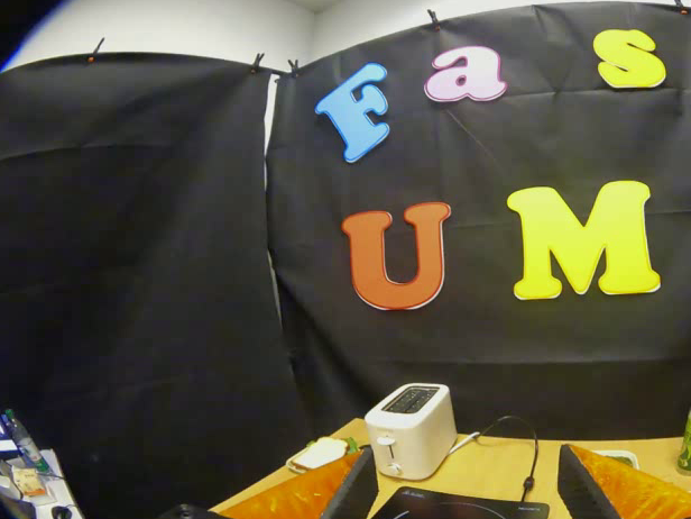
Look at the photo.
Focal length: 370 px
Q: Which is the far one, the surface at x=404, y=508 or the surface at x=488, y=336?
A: surface at x=488, y=336
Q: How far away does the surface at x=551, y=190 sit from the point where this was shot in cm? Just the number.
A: 71.1
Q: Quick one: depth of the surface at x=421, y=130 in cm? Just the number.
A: 90.7
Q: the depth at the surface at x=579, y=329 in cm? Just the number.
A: 65.5
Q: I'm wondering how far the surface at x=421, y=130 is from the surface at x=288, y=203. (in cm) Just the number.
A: 47.3
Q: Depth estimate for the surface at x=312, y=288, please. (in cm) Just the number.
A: 106.9
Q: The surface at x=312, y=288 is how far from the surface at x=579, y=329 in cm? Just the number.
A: 74.2
